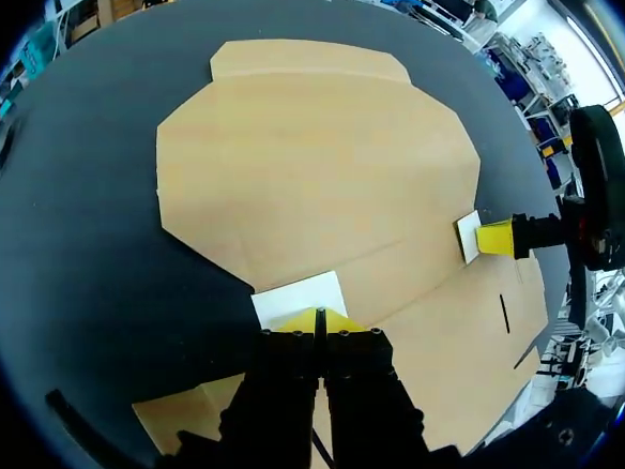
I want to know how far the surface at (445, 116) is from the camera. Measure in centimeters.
17.2 centimeters

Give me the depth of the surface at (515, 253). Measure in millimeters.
107 millimeters

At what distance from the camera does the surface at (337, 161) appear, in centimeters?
12.6 centimeters

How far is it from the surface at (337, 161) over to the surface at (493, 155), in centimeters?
22.2 centimeters

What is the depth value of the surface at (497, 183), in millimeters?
182 millimeters

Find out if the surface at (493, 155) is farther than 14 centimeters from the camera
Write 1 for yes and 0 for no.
1

